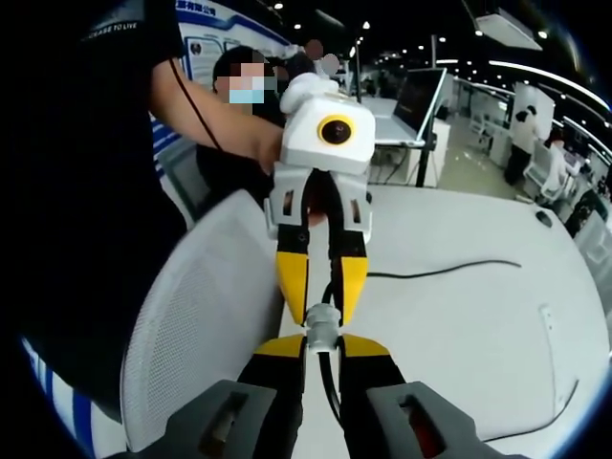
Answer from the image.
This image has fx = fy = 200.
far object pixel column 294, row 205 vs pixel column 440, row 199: Pixel column 440, row 199
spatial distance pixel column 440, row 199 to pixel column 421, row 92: 33.6 centimetres
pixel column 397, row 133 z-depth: 52.2 centimetres
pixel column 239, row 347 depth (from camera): 26.9 centimetres
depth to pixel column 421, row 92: 42.4 centimetres
